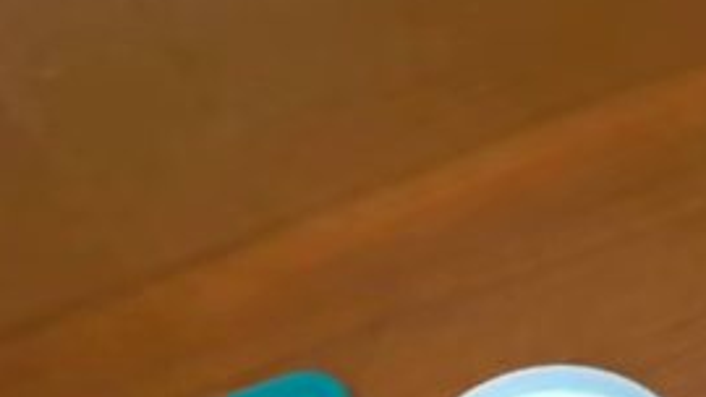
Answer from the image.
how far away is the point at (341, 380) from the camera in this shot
around 62.9 cm
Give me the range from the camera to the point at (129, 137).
around 72.5 cm
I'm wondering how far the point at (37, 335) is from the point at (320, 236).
around 30.1 cm
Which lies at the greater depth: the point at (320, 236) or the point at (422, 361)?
the point at (320, 236)
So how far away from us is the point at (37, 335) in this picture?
around 83.4 cm
